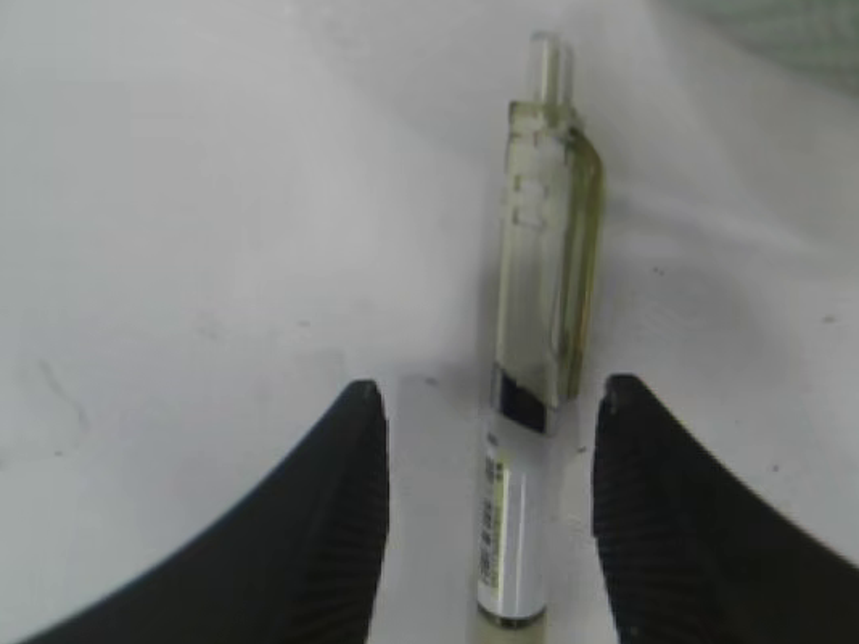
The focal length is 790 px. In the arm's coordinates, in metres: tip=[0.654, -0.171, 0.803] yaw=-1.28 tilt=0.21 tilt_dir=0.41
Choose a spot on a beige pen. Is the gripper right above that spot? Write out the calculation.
Beige pen: at (539, 363)
Going straight down, the gripper lands at: (485, 382)
Gap right in the picture ≈ 0.008 m
Gap up in the picture ≈ 0.004 m
Picture right, in the arm's axes = (cos(yaw), sin(yaw)) = (cos(-1.28), sin(-1.28)) = (0.287, -0.958)
Picture up, in the arm's axes = (-sin(yaw), cos(yaw)) = (0.958, 0.287)
Move = gap right × picture right + gap up × picture up = 0.008 × (0.287, -0.958) + 0.004 × (0.958, 0.287) = (0.006, -0.007) m
Goal = tip + move = (0.654, -0.171) + (0.006, -0.007) = (0.660, -0.178) m
Distance to move = √(0.006² + (-0.007)²) = 0.009 m
Lined up (within 0.02 m)? 0.009 < 0.02, so yes
